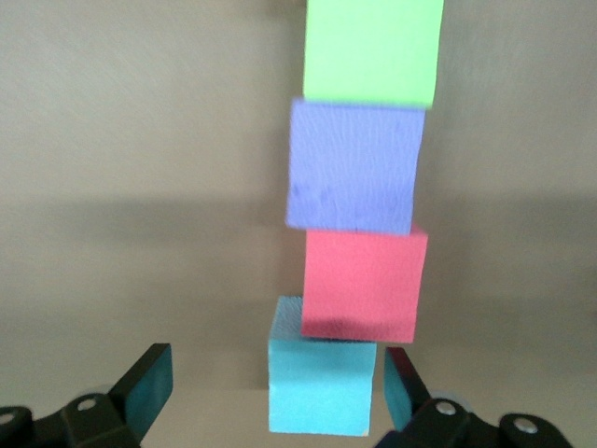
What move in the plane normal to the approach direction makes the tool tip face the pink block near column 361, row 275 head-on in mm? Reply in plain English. Shift it 40 mm to the right and 37 mm up.
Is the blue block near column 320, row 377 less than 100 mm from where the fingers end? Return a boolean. True
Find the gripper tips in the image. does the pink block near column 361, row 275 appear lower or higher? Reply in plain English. In the image, the pink block near column 361, row 275 appears higher than the gripper tips.
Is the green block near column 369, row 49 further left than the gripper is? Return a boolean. False
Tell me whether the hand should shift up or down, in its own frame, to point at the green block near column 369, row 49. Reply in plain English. In the end effector's frame, pointing straight at the green block near column 369, row 49 requires the gripper to move up.
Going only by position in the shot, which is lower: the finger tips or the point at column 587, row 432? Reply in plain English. The point at column 587, row 432 is lower in the shot.
